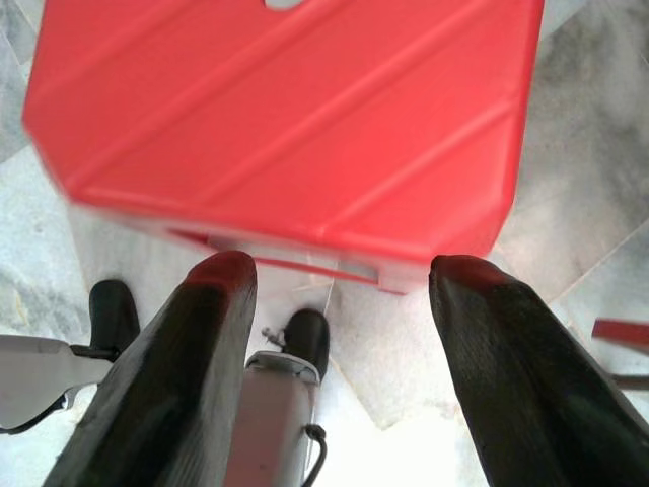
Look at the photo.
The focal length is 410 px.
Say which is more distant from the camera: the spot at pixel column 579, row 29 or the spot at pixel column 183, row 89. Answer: The spot at pixel column 579, row 29
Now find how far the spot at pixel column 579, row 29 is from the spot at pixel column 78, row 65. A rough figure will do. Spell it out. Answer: Twenty-eight inches
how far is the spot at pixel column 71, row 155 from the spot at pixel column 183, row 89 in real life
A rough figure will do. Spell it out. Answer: Three inches
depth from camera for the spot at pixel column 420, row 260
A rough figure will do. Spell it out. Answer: Eight inches
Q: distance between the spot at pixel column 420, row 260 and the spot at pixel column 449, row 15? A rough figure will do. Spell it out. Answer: Five inches
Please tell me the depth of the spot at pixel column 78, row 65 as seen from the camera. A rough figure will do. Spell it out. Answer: Eight inches
